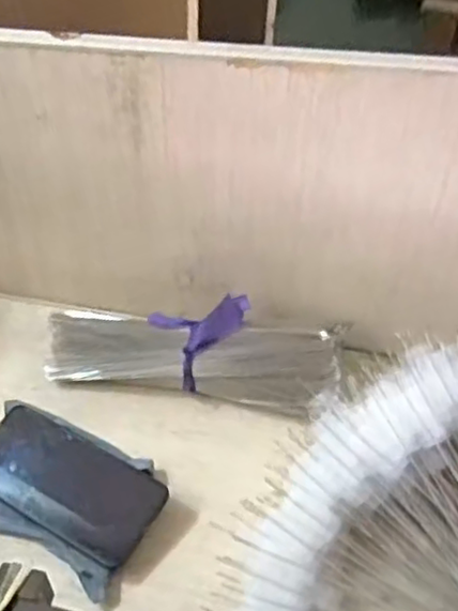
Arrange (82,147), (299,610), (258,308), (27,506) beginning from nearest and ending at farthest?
(299,610) < (27,506) < (82,147) < (258,308)

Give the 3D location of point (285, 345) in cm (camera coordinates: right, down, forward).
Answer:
(4.6, 3.4, 60.6)

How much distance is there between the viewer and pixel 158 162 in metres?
0.592

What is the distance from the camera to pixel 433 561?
1.639 ft

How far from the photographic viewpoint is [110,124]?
57.3cm

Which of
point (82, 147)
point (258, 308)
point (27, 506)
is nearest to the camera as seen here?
point (27, 506)

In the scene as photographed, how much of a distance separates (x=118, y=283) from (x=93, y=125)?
16.8cm

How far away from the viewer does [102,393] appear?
0.631 m

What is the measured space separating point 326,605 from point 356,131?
0.338m

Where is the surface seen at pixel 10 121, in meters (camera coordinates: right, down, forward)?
(-0.183, -0.152, 0.589)

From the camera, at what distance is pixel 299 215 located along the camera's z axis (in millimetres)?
598

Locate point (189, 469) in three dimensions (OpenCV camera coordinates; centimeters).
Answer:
(-3.3, 13.7, 58.3)

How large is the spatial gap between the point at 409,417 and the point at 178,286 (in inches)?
10.29

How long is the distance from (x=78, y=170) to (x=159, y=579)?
34.6 centimetres

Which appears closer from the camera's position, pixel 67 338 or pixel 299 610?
pixel 299 610

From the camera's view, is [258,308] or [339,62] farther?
[258,308]

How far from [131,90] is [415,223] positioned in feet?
0.803

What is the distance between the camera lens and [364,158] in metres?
0.556

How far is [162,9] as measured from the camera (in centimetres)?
131.7

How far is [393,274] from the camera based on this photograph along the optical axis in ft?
2.032

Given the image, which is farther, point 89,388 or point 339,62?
point 89,388

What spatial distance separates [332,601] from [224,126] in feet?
1.167

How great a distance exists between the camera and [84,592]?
1.615 feet
